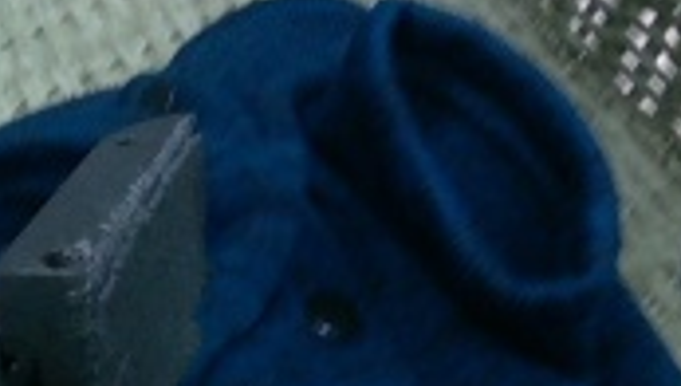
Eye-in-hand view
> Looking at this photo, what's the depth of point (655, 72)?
Its depth is about 23 cm.
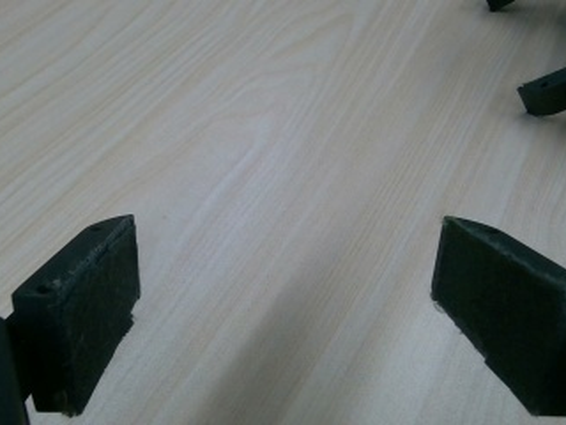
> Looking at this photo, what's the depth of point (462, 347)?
Its depth is about 16 cm.
